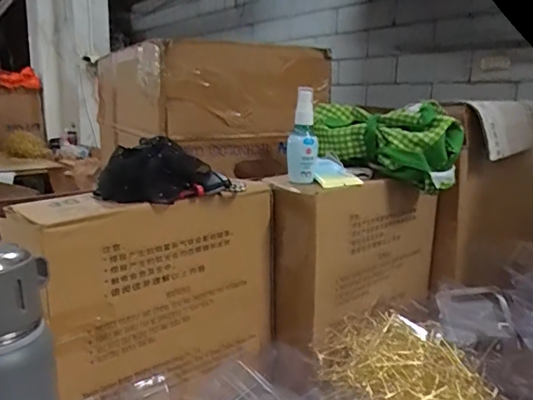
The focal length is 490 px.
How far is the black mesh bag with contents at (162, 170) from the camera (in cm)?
52.7
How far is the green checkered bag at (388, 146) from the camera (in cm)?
68.6
